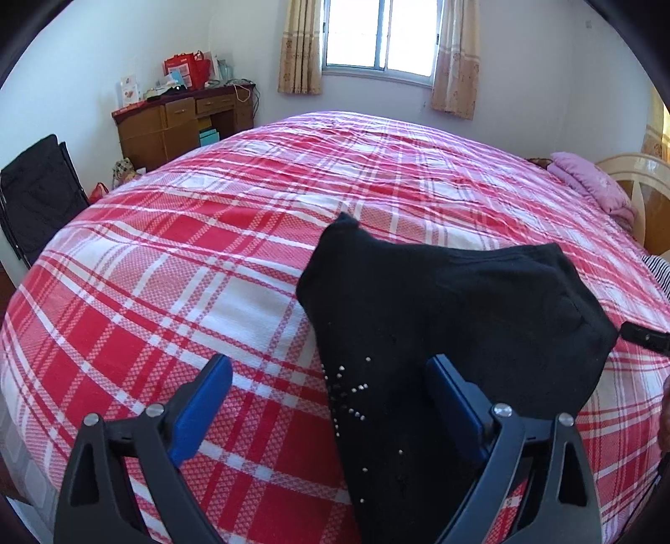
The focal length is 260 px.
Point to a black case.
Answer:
(37, 188)

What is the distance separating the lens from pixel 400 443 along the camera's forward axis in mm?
86

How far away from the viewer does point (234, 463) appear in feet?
0.293

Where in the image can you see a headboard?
(640, 176)

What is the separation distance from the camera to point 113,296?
13.2 cm

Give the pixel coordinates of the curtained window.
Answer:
(379,37)

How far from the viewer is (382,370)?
10.4 centimetres

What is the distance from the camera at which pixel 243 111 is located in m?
1.778

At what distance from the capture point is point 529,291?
0.133 metres

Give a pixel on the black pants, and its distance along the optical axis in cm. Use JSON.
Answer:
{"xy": [440, 301], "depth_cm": 12.5}

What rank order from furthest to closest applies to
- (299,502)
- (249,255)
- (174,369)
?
1. (249,255)
2. (174,369)
3. (299,502)

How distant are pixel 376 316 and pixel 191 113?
1.930 metres

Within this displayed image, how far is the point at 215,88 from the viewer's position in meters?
1.396

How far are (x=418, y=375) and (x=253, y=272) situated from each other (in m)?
0.123

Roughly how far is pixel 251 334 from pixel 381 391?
7.9cm

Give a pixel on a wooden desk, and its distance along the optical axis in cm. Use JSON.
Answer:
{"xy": [184, 121], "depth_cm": 126.8}

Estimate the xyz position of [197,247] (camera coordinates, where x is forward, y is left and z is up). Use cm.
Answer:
(18.1, 10.1, 2.9)

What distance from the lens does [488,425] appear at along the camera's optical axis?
6.0 cm

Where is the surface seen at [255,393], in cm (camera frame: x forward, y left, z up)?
(11.6, 3.5, -5.4)

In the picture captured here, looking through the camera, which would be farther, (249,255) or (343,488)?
(249,255)

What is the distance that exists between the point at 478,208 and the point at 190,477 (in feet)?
1.374

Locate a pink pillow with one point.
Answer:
[594, 184]

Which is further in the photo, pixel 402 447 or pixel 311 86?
pixel 311 86
